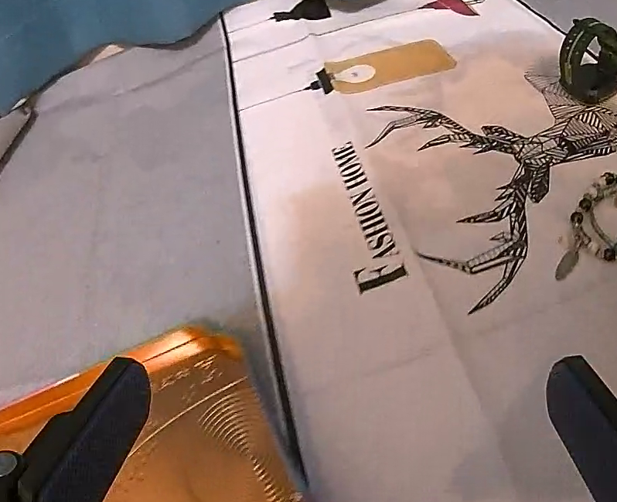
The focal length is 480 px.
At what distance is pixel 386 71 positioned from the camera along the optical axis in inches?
15.27

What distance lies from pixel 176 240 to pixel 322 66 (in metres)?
0.21

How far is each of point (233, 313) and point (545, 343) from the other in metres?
0.17

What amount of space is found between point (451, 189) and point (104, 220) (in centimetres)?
25.9

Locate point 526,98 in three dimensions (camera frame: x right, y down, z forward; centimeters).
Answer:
(16.8, -11.7, 32.7)

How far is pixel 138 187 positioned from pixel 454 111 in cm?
25.5

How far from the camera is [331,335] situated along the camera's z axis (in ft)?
0.81

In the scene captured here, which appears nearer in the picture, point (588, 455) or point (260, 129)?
point (588, 455)

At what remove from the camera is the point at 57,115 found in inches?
19.51

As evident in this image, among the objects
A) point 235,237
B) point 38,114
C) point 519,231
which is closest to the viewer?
point 519,231

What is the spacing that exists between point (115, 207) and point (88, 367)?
5.47 inches

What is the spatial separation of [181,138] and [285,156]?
0.11 m

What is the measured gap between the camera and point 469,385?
0.21 meters

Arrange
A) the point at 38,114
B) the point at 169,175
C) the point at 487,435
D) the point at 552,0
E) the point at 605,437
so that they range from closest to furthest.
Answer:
the point at 605,437, the point at 487,435, the point at 169,175, the point at 552,0, the point at 38,114

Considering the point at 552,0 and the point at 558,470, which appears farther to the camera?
the point at 552,0

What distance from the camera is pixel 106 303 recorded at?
0.979 ft

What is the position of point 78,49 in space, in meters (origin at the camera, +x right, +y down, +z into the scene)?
(-0.294, -0.244, 0.510)

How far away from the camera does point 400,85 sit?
0.37 metres

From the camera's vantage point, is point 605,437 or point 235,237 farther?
point 235,237

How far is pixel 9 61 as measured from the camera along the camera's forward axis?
452 millimetres

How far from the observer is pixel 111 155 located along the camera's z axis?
407 millimetres

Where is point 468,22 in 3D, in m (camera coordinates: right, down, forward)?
(0.158, -0.228, 0.417)

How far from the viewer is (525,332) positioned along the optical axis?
0.22 meters
